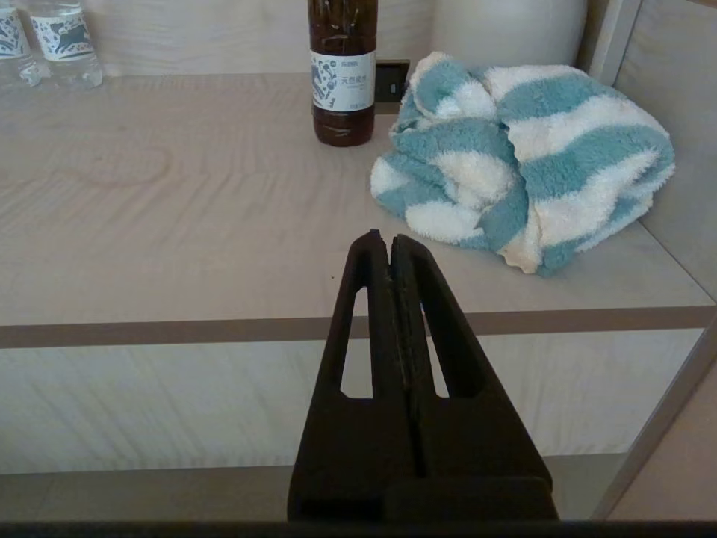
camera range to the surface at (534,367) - 12.4 in
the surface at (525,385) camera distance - 12.8 in
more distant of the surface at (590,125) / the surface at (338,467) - the surface at (590,125)
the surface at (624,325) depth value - 11.6 in
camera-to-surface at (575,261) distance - 12.7 in
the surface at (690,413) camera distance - 13.9 in
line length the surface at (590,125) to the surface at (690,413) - 8.9 in
